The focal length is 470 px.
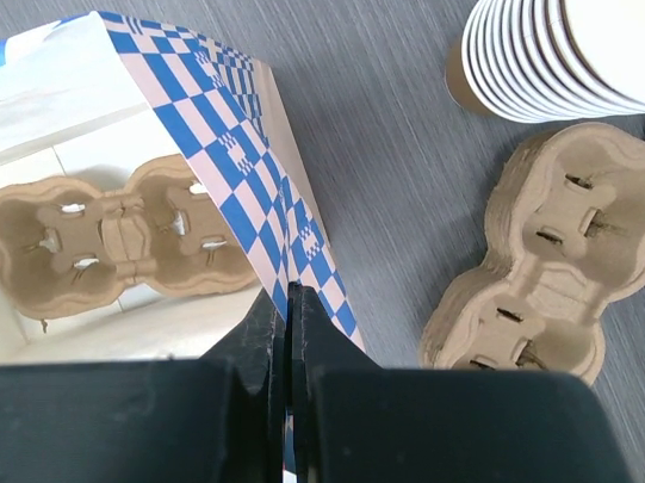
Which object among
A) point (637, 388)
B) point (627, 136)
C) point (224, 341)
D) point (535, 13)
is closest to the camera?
point (224, 341)

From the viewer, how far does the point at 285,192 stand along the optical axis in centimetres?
16.8

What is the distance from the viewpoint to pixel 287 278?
13.9 cm

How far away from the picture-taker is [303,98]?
369 millimetres

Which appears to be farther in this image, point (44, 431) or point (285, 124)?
point (285, 124)

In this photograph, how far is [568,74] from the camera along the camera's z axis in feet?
0.596

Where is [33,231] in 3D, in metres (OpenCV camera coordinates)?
(-0.234, -0.008, 0.365)

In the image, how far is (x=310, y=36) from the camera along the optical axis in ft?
1.183

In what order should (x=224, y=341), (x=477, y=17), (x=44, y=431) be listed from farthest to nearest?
1. (x=477, y=17)
2. (x=224, y=341)
3. (x=44, y=431)

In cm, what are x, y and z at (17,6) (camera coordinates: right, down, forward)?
(-23.9, -18.4, 35.0)

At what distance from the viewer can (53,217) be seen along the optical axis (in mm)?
375

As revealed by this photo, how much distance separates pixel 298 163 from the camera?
14.36 inches

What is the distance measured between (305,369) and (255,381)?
0.45 inches

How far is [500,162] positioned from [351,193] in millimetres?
123

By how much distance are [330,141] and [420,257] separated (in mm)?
121

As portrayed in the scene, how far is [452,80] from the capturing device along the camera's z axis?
33.3 centimetres

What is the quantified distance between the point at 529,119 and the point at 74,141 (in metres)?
0.337

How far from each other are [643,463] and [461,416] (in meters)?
0.522

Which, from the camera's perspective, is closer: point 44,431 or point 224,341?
point 44,431

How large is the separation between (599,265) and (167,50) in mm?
324

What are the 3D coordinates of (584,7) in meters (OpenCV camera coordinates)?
(0.086, -0.077, 0.156)

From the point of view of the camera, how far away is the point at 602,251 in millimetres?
336

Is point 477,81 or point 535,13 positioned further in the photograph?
point 477,81
